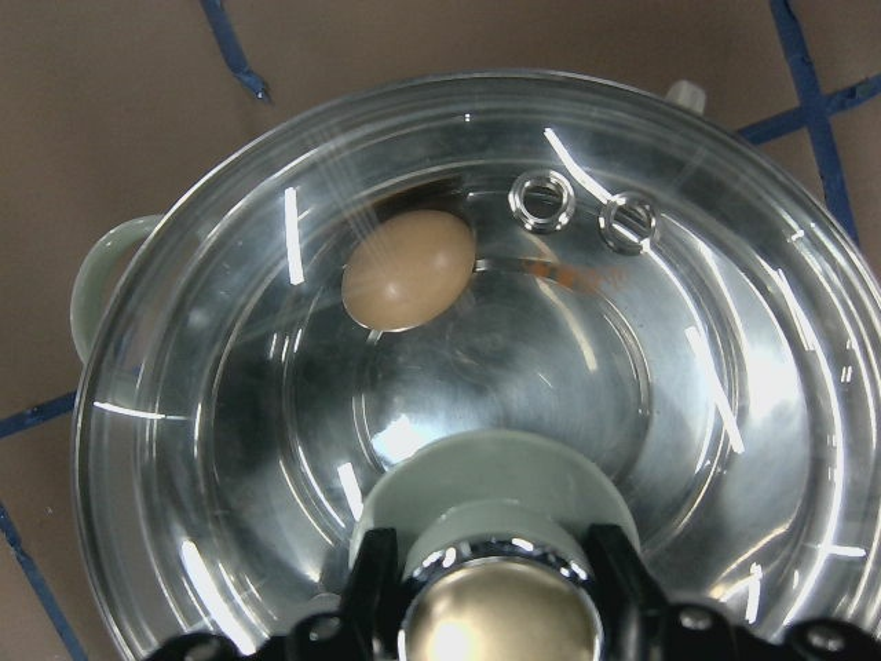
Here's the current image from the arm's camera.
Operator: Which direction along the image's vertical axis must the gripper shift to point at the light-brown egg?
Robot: Up.
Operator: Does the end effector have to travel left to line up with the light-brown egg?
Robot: Yes.
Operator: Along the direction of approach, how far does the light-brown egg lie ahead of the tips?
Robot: Approx. 97 mm.
